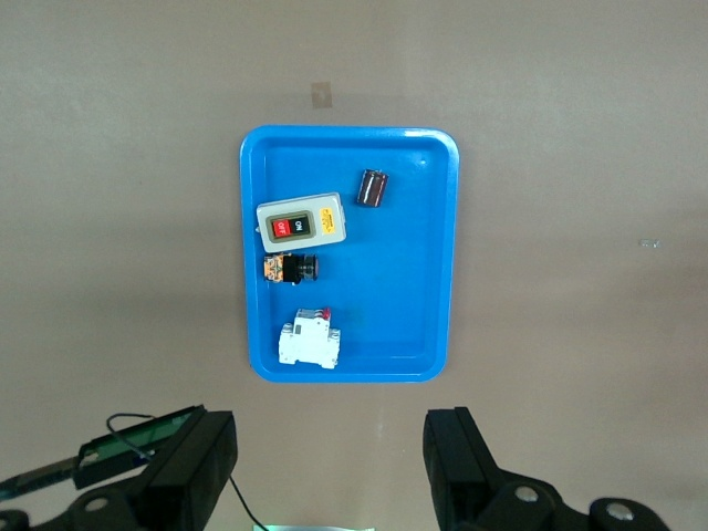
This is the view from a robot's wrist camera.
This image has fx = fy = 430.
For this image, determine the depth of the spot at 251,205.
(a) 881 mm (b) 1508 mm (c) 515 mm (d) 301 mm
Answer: (c) 515 mm
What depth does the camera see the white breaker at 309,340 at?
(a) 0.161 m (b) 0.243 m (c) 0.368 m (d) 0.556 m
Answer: (d) 0.556 m
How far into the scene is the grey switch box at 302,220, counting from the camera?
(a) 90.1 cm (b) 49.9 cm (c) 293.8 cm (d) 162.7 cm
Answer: (b) 49.9 cm
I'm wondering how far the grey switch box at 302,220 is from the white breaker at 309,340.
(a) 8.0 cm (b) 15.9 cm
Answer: (b) 15.9 cm
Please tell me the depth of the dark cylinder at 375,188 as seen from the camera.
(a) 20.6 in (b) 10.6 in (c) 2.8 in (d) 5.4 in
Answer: (a) 20.6 in
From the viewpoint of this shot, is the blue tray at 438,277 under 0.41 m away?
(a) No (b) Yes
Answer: (a) No
